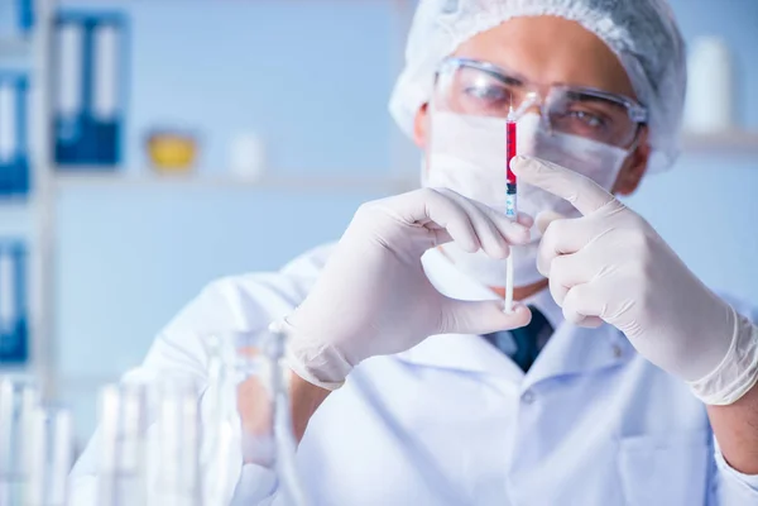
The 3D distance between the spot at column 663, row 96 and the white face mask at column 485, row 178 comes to 0.16 metres.
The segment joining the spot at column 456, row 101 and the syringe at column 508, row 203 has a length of 0.16 metres.
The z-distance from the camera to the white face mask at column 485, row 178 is 0.93 metres.
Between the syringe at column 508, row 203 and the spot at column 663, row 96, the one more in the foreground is the syringe at column 508, row 203.
